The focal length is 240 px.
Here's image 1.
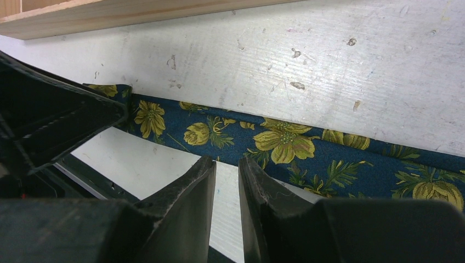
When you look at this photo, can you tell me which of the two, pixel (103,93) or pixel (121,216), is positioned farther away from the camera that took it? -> It would be pixel (103,93).
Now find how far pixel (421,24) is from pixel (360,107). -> Just about 60 mm.
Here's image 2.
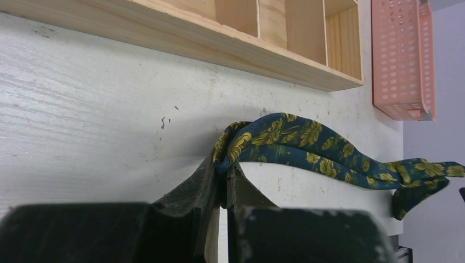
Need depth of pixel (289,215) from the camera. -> Approximately 32 mm.
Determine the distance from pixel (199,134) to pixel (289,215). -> approx 165 mm
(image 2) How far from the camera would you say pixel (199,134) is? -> I'd estimate 193 mm.
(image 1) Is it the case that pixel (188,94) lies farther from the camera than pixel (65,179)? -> nope
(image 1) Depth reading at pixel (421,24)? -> 143 mm from the camera.
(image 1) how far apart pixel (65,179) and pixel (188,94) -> They're about 231 mm apart.
